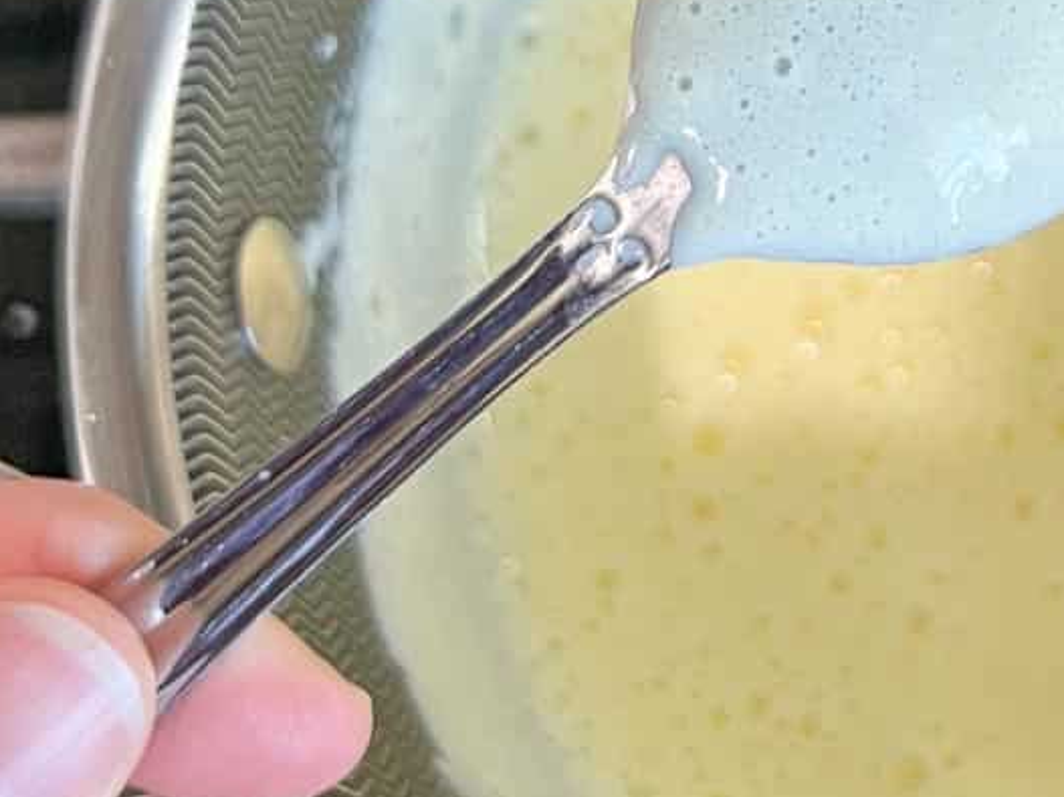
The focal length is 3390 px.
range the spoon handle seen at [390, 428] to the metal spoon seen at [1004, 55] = 0.048 m
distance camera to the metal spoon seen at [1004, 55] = 0.225 m
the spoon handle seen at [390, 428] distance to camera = 0.204 m
